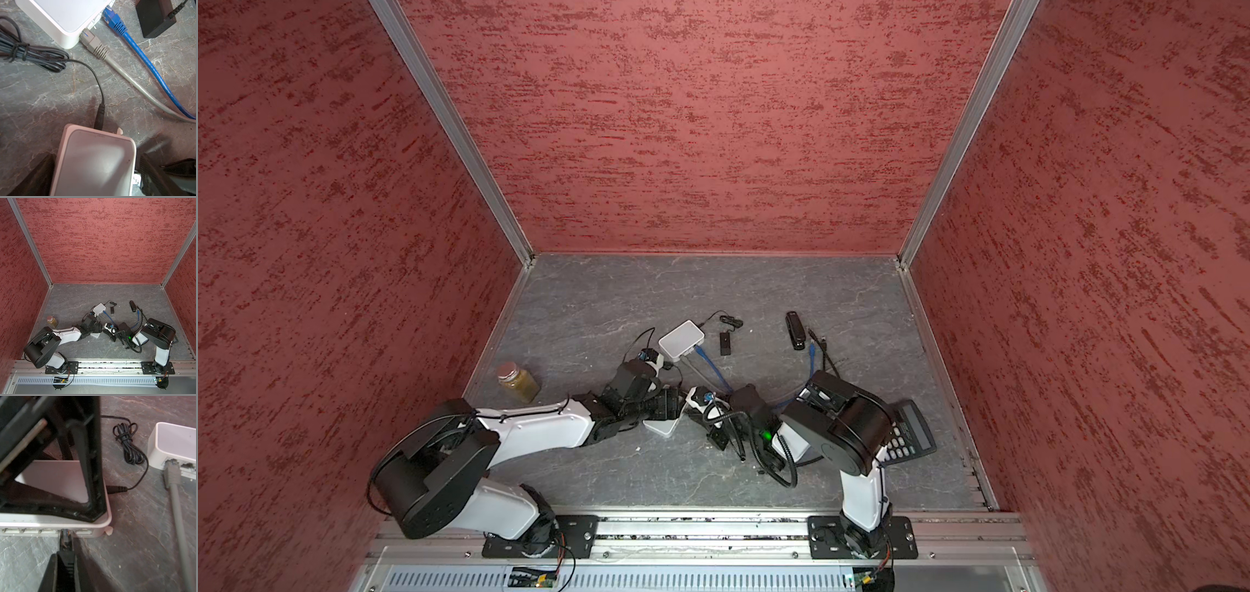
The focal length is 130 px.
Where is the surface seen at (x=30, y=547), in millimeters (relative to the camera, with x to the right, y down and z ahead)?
(-57, 42, 104)

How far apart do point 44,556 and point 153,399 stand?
0.361 meters

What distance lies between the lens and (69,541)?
9.8 cm

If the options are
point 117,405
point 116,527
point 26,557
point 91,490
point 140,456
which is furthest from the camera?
point 117,405

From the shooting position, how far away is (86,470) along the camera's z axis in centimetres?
6.6

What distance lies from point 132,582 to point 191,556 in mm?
55

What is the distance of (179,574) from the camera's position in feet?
0.406

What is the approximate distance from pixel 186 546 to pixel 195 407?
30.2 cm

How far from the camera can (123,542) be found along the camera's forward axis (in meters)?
0.126

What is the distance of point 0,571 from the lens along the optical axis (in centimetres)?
8.9

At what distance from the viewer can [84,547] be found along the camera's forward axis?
115mm

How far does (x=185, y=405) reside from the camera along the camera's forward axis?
1.031ft

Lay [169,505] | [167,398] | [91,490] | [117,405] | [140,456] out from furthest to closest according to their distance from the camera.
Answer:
1. [167,398]
2. [117,405]
3. [140,456]
4. [169,505]
5. [91,490]

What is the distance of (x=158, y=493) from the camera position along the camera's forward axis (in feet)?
0.543

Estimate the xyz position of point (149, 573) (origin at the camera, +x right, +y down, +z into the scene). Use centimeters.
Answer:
(3.7, 5.6, 11.8)

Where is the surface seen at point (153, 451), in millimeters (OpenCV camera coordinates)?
(63, -48, 179)

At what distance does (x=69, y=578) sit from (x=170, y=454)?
0.159 meters

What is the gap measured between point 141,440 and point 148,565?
0.164 m

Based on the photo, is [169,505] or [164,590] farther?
[169,505]

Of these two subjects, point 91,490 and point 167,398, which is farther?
point 167,398

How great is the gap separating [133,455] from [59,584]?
155mm

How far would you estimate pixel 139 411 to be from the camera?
0.275 meters

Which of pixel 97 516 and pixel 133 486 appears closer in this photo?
pixel 97 516
